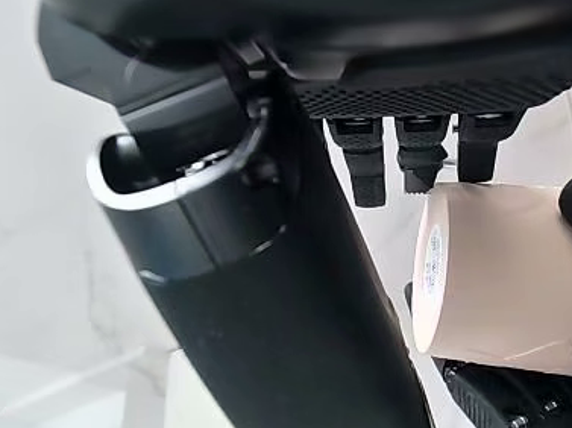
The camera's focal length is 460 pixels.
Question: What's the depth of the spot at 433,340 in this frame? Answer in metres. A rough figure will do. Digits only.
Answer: 0.13

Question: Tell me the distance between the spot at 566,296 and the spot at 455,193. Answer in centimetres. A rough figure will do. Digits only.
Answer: 5

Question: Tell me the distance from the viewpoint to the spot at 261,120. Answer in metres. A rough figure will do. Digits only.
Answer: 0.06

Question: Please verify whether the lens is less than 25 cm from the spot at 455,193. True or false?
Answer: true

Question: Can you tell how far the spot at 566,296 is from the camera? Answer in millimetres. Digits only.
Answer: 126

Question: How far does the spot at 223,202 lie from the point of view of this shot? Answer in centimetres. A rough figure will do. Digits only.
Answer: 6

